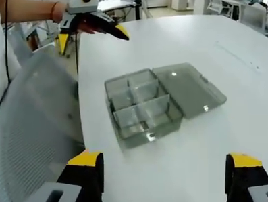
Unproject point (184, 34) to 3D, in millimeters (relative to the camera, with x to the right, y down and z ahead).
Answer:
(229, -313, 593)

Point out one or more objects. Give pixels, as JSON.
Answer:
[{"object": "open clear plastic box", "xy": [143, 107]}]

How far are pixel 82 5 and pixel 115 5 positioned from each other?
0.70 m

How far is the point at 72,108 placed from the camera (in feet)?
1.13

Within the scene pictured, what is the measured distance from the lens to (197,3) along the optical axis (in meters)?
2.97

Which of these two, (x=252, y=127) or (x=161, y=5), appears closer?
(x=252, y=127)

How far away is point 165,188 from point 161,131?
0.10 meters

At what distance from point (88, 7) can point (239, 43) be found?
66.6cm

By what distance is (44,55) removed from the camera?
1.034 feet

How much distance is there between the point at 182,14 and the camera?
353.1 centimetres

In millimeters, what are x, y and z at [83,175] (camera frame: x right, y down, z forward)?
(-49, 66, 112)

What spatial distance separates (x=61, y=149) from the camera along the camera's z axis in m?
0.23

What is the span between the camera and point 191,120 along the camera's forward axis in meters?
0.28

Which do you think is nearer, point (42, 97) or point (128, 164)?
point (128, 164)

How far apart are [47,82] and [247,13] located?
7.294 ft

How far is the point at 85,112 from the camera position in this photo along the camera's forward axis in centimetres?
32.8

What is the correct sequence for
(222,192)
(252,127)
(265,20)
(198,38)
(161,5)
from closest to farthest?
(222,192) → (252,127) → (198,38) → (265,20) → (161,5)

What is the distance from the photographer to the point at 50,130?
24.0 centimetres
